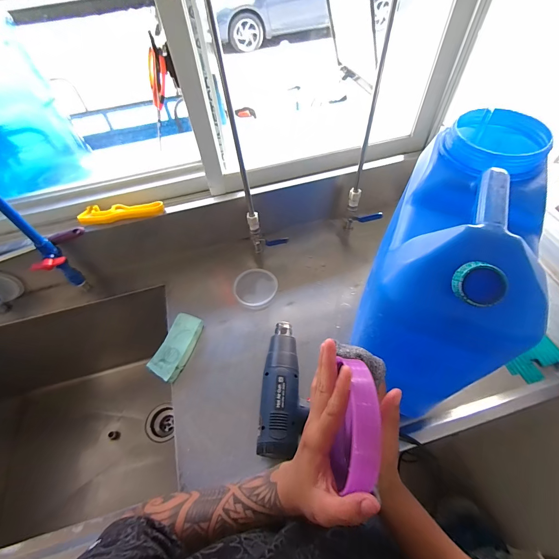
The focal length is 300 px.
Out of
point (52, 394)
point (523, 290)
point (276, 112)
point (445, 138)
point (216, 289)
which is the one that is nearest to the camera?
point (523, 290)

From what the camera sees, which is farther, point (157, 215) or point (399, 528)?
point (157, 215)

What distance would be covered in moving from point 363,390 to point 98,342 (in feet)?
4.011

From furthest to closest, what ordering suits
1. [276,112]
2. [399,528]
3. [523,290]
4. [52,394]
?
[276,112]
[52,394]
[399,528]
[523,290]

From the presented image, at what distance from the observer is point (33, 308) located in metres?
0.768

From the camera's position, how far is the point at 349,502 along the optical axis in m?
0.240

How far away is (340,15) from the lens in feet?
6.757

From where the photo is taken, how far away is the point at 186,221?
0.757 m

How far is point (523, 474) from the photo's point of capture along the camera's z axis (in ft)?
2.314

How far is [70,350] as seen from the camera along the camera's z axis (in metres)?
1.103

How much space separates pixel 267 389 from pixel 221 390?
11.9 centimetres

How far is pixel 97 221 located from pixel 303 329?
0.543m

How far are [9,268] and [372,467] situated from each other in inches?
33.53

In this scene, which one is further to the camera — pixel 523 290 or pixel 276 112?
pixel 276 112

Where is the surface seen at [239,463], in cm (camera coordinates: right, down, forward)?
(-7.3, 33.3, 54.5)

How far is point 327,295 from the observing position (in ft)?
2.396

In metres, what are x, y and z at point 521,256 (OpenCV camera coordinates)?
(0.219, -0.021, 0.273)

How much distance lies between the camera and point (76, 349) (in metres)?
1.124

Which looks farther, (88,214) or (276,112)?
(276,112)

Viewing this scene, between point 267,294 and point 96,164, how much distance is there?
0.606 m

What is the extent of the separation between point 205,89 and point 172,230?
323mm

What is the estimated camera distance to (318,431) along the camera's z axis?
0.282 metres

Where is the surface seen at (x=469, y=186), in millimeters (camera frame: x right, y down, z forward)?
(234, -114, 370)
